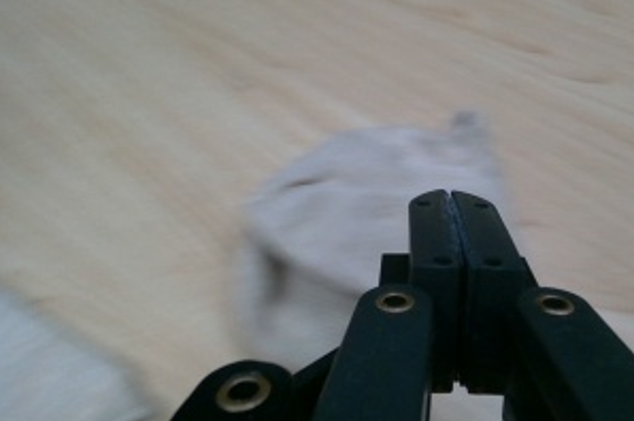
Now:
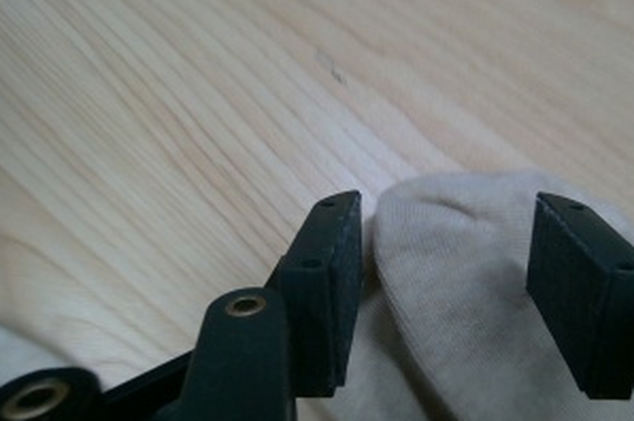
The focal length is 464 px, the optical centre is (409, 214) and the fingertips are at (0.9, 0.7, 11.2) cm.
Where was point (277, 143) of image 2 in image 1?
[190, 137]
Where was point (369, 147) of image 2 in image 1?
[263, 135]
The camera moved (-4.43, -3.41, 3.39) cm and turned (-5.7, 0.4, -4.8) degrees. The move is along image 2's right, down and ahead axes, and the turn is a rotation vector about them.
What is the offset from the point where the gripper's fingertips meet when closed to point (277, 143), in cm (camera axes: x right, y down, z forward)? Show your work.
Same point in image 1: (190, 137)
Lens distortion: small
With the camera's turn undone = (190, 137) rotated by (5.7, -0.4, 4.8) degrees = (190, 69)
Disparity in x = 190 - 277 = -87 px
Pixels from centre = 190 - 409 = -219 px
Depth = (focal length × move right - pixels from centre × move ahead) / disparity = (464 × (-4.43) - (-219) × 3.39) / (-87) = (-2055.52 - (-742.41)) / (-87) = -1313.11 / (-87) = 15.1 cm
Right of the camera = (x - centre x) × depth / focal length = (277 - 409) × 15.1 / 464 = -4.3 cm
Down from the camera = (y - centre y) × depth / focal length = (143 - 214) × 15.1 / 464 = -2.3 cm
Offset = (right, down, depth) - fingertips = (-4.3, -2.3, 15.1) - (0.9, 0.7, 11.2) = (-5.2, -3.0, 3.9) cm
Between the fingers? no
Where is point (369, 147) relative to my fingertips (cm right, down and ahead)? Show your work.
Same point in image 1: (263, 135)
Lens distortion: small
With the camera's turn undone = (263, 135) rotated by (5.7, -0.4, 4.8) degrees = (265, 74)
Disparity in x = 265 - 369 = -104 px
Pixels from centre = 265 - 409 = -144 px
Depth = (focal length × move right - pixels from centre × move ahead) / disparity = (464 × (-4.43) - (-144) × 3.39) / (-104) = (-2055.52 - (-488.16)) / (-104) = -1567.36 / (-104) = 15.1 cm
Right of the camera = (x - centre x) × depth / focal length = (369 - 409) × 15.1 / 464 = -1.3 cm
Down from the camera = (y - centre y) × depth / focal length = (147 - 214) × 15.1 / 464 = -2.2 cm
Offset = (right, down, depth) - fingertips = (-1.3, -2.2, 15.1) - (0.9, 0.7, 11.2) = (-2.2, -2.9, 3.9) cm
Between the fingers? no
